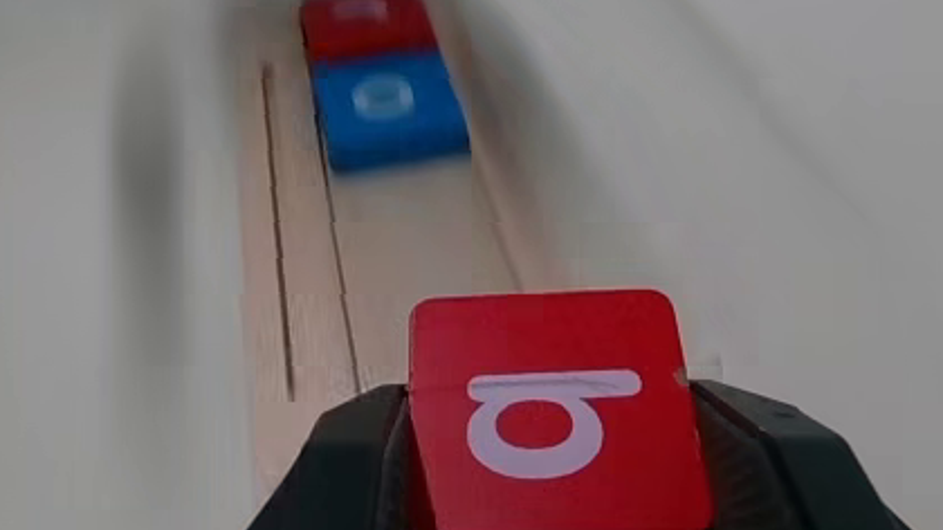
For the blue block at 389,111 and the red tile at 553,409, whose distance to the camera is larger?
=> blue block
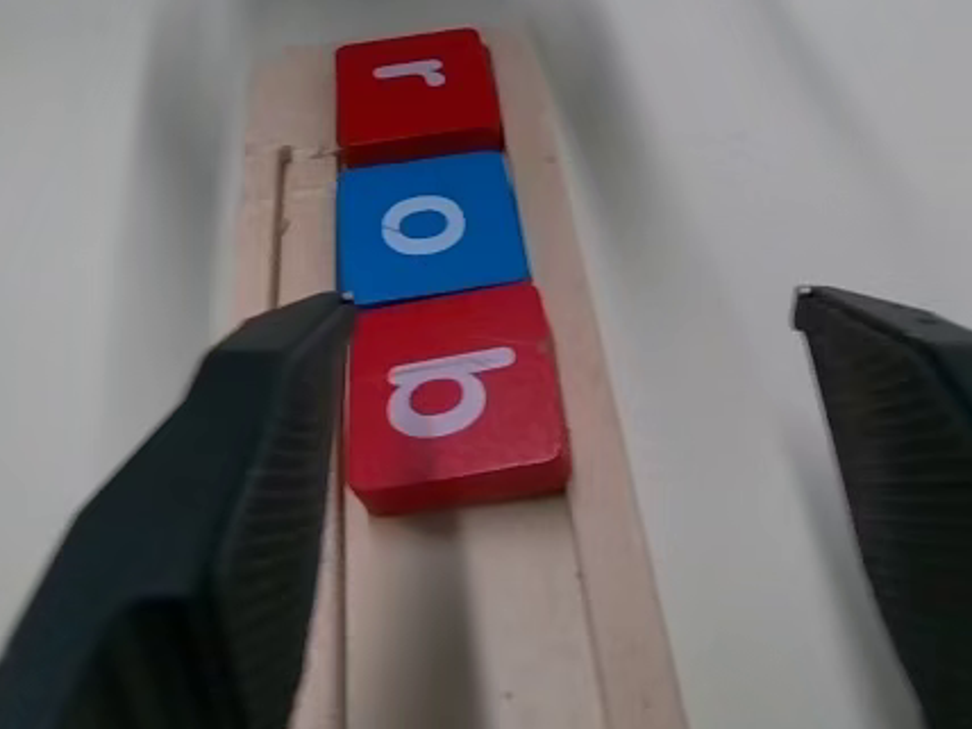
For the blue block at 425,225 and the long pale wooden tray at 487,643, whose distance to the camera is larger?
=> blue block
